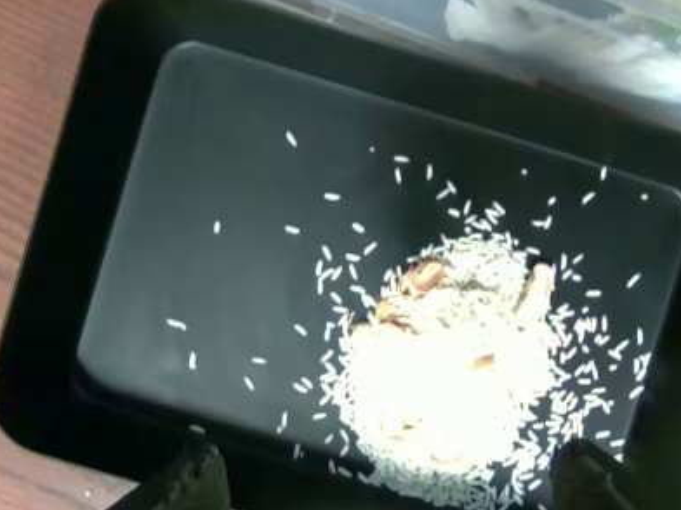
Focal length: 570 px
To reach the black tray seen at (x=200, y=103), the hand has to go left.
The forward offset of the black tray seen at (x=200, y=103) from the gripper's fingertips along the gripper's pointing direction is 7 inches.
